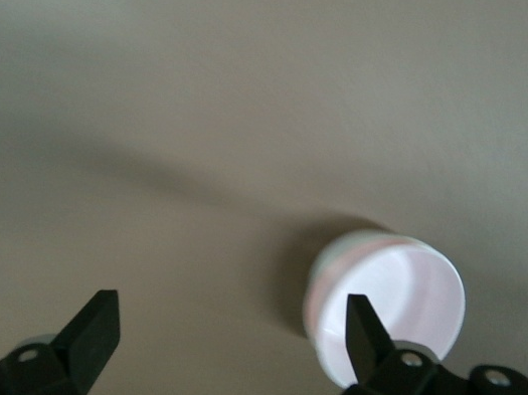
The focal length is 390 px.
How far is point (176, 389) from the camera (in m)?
0.339
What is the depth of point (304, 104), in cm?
30.2
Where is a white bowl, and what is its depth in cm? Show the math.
Location: (411, 284)
Endpoints: (304, 322), (460, 277)
Apparent size = √((460 − 304)² + (322 − 277)²) = 162 px
Real size ≈ 12.0 cm
Depth = focal length × real size ÷ apparent size = 390 × 12.0 ÷ 162 = 28.9 cm
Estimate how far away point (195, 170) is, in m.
0.307
